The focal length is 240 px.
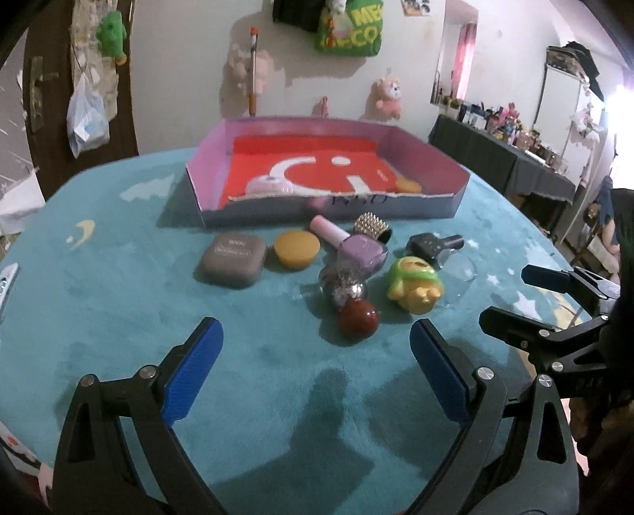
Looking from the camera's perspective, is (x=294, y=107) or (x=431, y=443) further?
(x=294, y=107)

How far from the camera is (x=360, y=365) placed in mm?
143

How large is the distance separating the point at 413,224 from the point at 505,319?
176mm

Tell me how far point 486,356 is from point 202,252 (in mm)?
258

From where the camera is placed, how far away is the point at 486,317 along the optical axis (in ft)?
0.40

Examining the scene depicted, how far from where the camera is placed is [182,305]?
162mm

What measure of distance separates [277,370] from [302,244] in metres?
0.10

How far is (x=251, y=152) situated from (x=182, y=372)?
0.38 meters

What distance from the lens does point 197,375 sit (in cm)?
8.1

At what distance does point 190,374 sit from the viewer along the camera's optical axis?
76mm

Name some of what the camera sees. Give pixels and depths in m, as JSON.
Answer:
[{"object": "dark cluttered side table", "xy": [507, 151], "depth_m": 0.831}, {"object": "pink-walled box", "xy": [424, 153], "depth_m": 0.337}, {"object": "teal star-patterned cloth", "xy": [119, 301], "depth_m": 0.152}, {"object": "orange disc", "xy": [408, 185], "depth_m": 0.304}]

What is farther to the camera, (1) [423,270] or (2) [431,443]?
(1) [423,270]

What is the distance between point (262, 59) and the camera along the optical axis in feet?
2.87

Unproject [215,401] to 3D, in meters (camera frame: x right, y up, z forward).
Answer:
(-0.058, -0.087, 0.115)

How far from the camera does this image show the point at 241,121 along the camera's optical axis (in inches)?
13.84

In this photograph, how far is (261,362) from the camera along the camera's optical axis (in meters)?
0.14

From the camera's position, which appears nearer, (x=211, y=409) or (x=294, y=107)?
(x=211, y=409)

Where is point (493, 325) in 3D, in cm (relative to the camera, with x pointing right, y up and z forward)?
(11.1, -4.5, 11.8)
